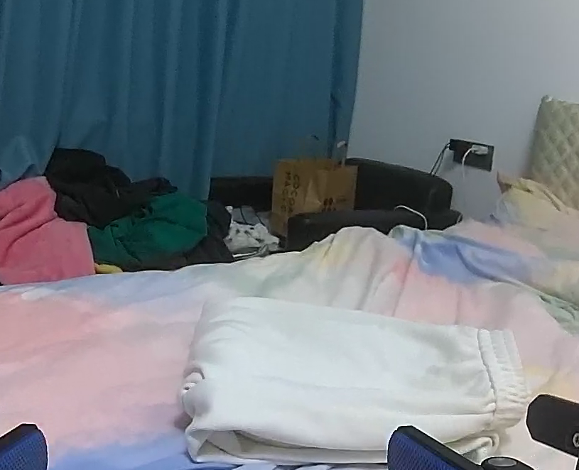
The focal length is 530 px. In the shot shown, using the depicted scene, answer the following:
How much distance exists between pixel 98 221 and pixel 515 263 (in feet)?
3.86

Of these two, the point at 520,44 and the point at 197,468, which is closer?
the point at 197,468

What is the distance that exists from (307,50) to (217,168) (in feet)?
2.31

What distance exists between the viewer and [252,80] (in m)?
2.18

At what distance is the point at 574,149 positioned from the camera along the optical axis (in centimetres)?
145.5

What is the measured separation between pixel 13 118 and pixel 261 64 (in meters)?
1.05

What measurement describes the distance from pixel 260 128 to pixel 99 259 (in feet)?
3.41

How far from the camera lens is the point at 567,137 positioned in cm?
147.3

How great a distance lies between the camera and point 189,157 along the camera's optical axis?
2.08 meters

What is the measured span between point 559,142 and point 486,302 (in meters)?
0.96

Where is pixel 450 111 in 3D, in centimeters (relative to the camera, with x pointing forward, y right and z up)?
(198.2, 64.1, 49.3)

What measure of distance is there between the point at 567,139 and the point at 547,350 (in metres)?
1.06

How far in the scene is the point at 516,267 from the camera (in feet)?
3.14

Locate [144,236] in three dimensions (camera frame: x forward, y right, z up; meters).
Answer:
(1.491, -0.418, 0.001)

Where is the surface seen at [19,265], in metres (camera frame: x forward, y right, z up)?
(1.330, -0.747, -0.072)

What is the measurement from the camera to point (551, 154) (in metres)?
1.53

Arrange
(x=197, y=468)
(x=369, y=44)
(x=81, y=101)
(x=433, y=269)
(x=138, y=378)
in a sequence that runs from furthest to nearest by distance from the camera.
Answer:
(x=369, y=44) → (x=81, y=101) → (x=433, y=269) → (x=138, y=378) → (x=197, y=468)

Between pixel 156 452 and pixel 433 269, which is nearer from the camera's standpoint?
pixel 156 452

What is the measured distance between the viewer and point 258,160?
2.26 m

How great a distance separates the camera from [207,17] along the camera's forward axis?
6.571ft

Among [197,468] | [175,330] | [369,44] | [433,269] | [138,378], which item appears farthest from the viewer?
[369,44]

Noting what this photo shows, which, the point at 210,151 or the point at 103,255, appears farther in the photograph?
the point at 210,151

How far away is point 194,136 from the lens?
207.5cm
